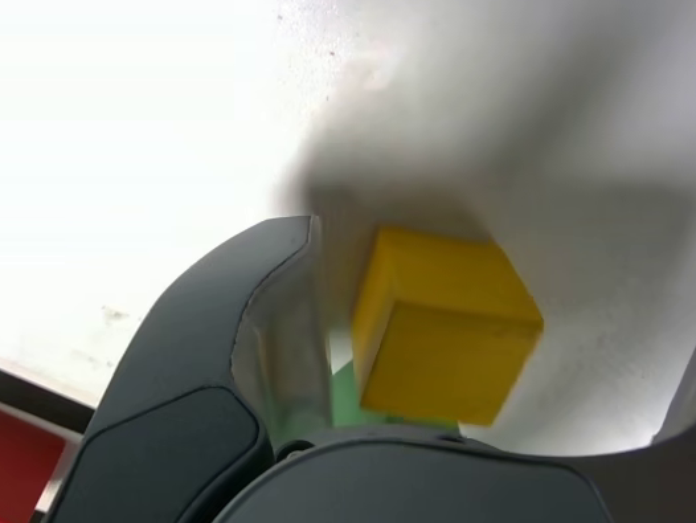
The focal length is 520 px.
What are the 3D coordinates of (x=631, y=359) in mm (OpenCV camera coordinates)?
(105, 36, 197)

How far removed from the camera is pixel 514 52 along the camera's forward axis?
0.446 feet

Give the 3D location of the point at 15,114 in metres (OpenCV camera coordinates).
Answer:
(-0.091, -0.040, 0.135)

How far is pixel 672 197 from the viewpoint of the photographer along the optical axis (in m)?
0.16

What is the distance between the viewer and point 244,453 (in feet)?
0.21

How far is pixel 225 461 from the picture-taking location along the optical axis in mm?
64

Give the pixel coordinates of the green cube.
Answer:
(348, 395)

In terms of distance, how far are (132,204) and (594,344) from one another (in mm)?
166

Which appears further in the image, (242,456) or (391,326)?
(391,326)

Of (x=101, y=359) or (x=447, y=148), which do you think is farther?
(x=101, y=359)

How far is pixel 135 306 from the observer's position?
0.17m

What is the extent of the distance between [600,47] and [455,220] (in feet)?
0.19

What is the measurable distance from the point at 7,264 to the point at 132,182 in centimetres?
5.4

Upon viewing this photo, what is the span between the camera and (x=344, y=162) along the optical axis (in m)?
0.15

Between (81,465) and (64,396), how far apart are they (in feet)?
0.49

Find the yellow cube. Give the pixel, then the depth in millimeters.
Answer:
(445,326), 132 millimeters

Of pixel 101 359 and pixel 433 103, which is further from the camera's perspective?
pixel 101 359

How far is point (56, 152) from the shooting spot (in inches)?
5.56

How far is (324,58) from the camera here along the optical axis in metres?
0.13
